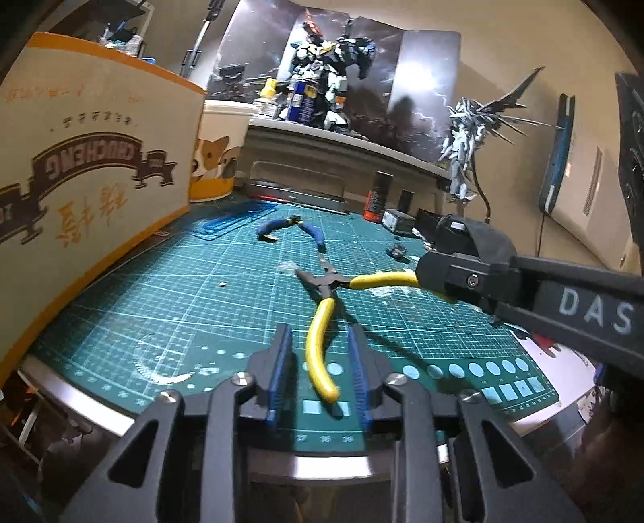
Q: distance between the spot at pixel (151, 303) and the green cutting mat seen at (160, 290)?
Answer:
Around 1.5 centimetres.
Is the separation between the green cutting mat seen at (160, 290) and the camera under 6 centimetres? Yes or no?
Answer:
No.
Where along the depth axis is the yellow-handled cutters seen at (322, 322), counting from the camera?
Answer:
Around 14.3 centimetres.
How much distance separates the camera from the spot at pixel (373, 78)?
Answer:
Around 47.1 centimetres.
From this vantage point, how far off is the spot at pixel (198, 135)?
Answer:
Around 23.6 centimetres.
